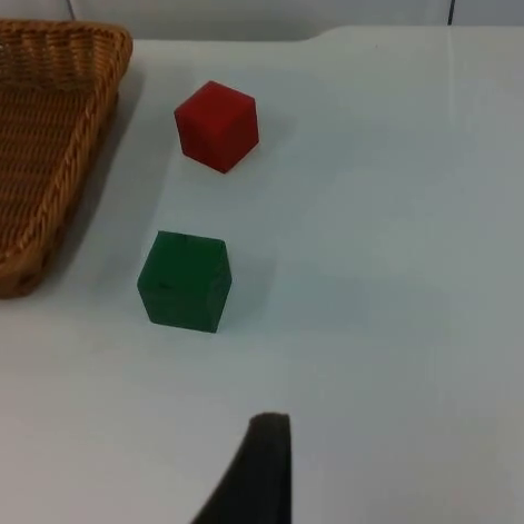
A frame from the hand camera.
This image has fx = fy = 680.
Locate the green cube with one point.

(185, 279)

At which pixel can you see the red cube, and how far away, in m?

(217, 124), 0.551m

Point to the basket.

(95, 146)

